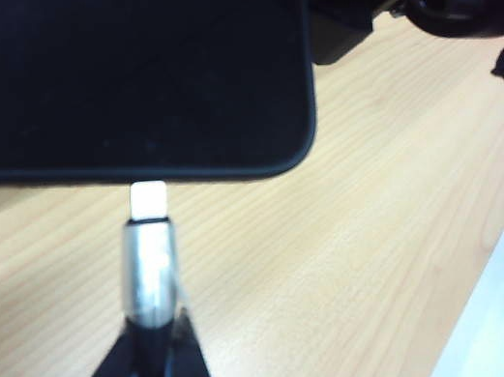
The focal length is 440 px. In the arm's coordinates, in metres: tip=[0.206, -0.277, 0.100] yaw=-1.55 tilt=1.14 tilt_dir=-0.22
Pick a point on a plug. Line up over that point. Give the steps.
Plug: at (149, 244)
Spot straight below the gripper: (72, 362)
Offset right in the picture ≈ -0.012 m (measured parallel to the ground, though from here the point appears right of the landing spot)
Offset up in the picture ≈ 0.010 m
Picture right, in the arm's axes = (cos(yaw), sin(yaw)) = (cos(-1.55), sin(-1.55)) = (0.021, -1.000)
Picture up, in the arm's axes = (-sin(yaw), cos(yaw)) = (1.000, 0.021)
Move = offset right * picture right + offset up * picture up = -0.012 * (0.021, -1.000) + 0.010 * (1.000, 0.021) = (0.010, 0.012) m
Goal = tip + move = (0.206, -0.277) + (0.010, 0.012) = (0.216, -0.265) m
Distance to move = sqrt(0.010^2 + 0.012^2) = 0.016 m
Lined up to begin with (within 0.02 m)? 0.016 < 0.02, so yes
